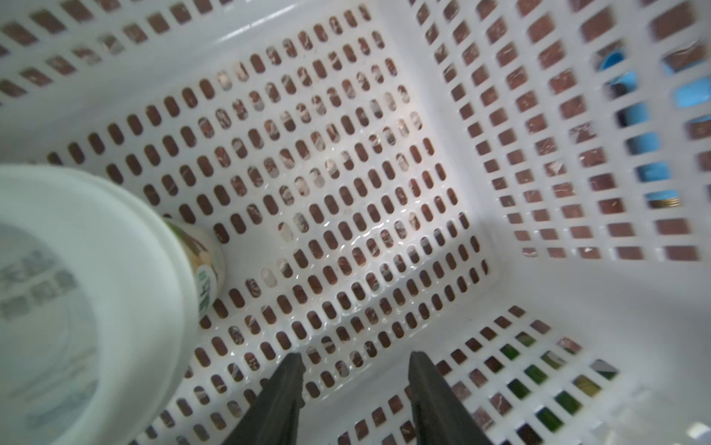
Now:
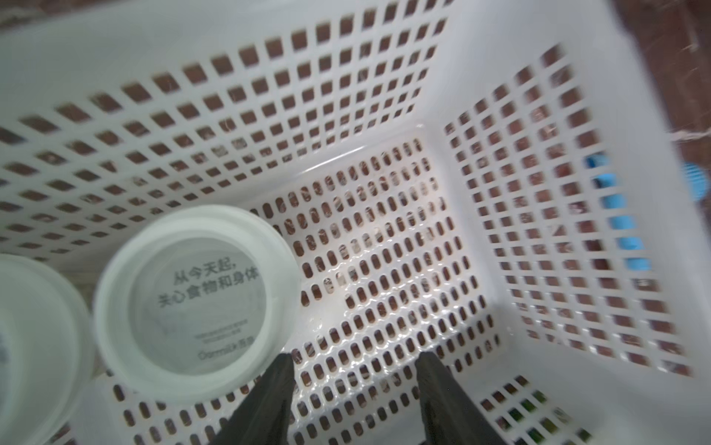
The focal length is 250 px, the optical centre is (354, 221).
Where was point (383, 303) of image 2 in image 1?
[332, 231]
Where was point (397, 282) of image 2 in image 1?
[349, 202]
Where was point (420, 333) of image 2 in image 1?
[384, 265]
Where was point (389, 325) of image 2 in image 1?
[342, 259]
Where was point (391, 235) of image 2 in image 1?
[337, 141]
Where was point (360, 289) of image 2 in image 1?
[299, 214]
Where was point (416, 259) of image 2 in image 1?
[372, 171]
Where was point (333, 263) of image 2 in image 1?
[260, 184]
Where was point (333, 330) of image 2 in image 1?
[268, 273]
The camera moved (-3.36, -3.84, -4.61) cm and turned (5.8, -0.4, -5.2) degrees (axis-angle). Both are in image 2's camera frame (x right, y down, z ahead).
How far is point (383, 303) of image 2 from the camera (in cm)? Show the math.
In image 1: (332, 231)
Lens distortion: small
Corrected for the turn = (332, 231) rotated by (-5.8, 0.4, 5.2) degrees = (332, 255)
Parallax in x = 332 − 383 = -51 px
Pixels from centre = 332 − 354 = -22 px
Depth = (focal length × move right − pixels from centre × move ahead) / parallax = (250 × (-3.36) − (-22) × (-4.61)) / (-51) = (-840 − 101.42) / (-51) = -941.42 / (-51) = 18.5 cm
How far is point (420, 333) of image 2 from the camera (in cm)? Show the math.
In image 1: (384, 265)
Lens distortion: small, but non-square pixels can throw off triangulation
Depth ≈ 18.9 cm
